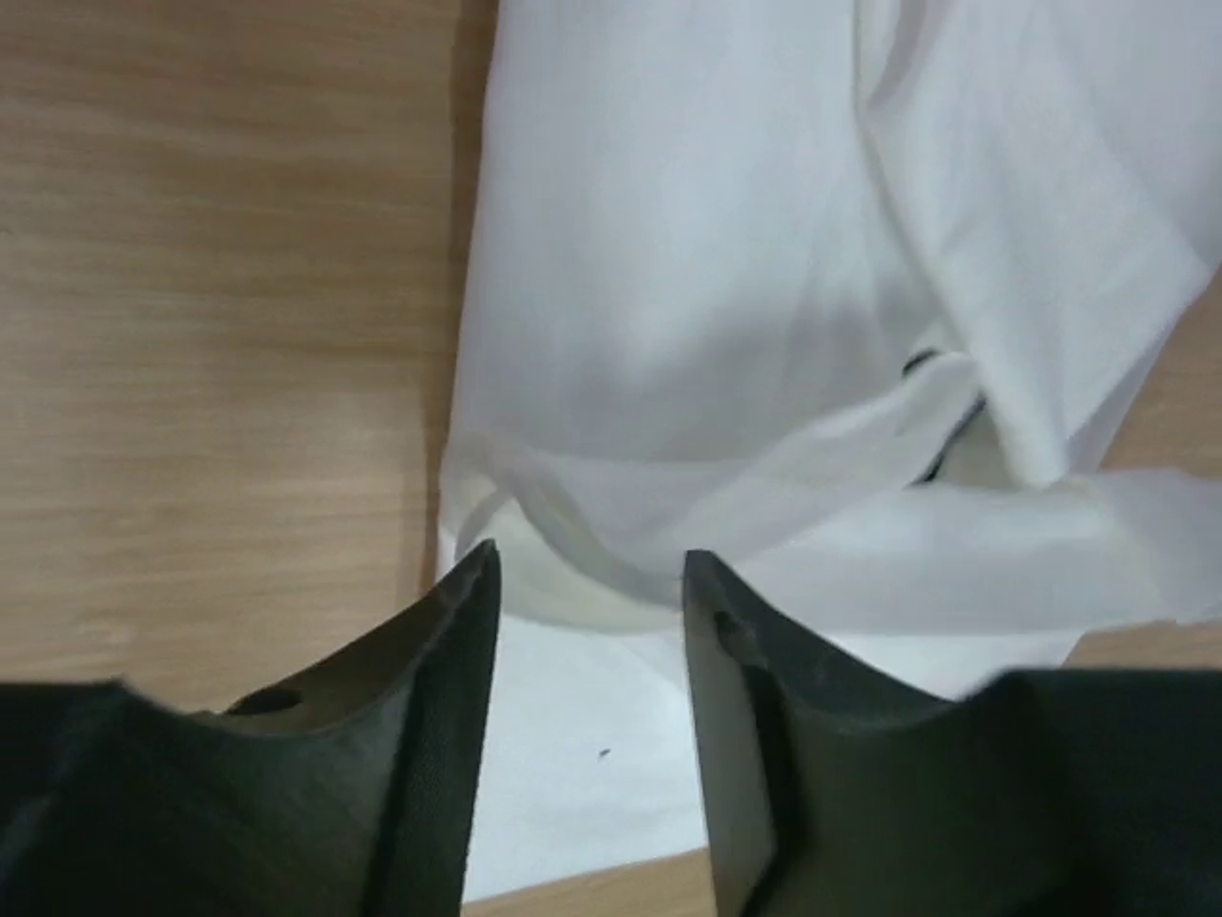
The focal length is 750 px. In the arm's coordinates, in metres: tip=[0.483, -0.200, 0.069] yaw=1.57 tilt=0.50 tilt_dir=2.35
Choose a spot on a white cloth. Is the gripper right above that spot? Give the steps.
White cloth: at (749, 205)
Spot straight below the gripper: (555, 488)
Gap right in the picture ≈ 0.050 m
Gap up in the picture ≈ 0.056 m
Picture right, in the arm's axes = (cos(yaw), sin(yaw)) = (cos(1.57), sin(1.57)) = (0.001, 1.000)
Picture up, in the arm's axes = (-sin(yaw), cos(yaw)) = (-1.000, 0.001)
Move = gap right · picture right + gap up · picture up = 0.050 · (0.001, 1.000) + 0.056 · (-1.000, 0.001) = (-0.056, 0.050) m
Target = tip + move = (0.483, -0.200) + (-0.056, 0.050) = (0.427, -0.150) m
Distance to move = √((-0.056)² + 0.050²) = 0.075 m
Lined up (within 0.02 m)? 0.075 ≥ 0.02, so no
